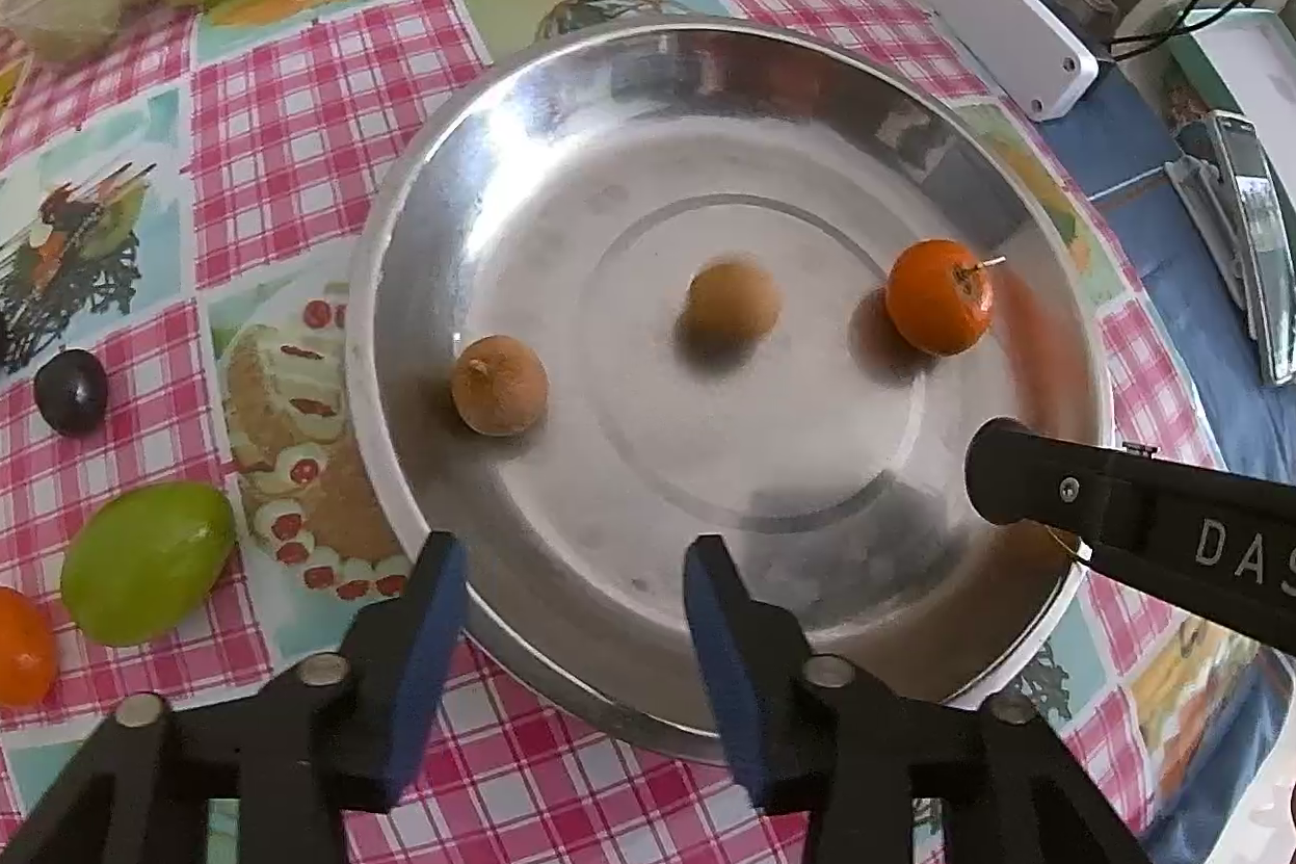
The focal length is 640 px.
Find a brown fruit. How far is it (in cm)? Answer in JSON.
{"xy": [496, 387], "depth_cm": 15.8}
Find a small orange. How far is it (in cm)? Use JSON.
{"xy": [941, 298], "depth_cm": 16.9}
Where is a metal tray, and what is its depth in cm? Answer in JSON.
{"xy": [559, 204], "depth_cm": 20.4}
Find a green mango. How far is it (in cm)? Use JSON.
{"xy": [143, 560], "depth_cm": 13.1}
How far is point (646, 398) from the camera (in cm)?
18.3
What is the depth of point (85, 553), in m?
0.13
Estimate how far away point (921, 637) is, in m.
0.15
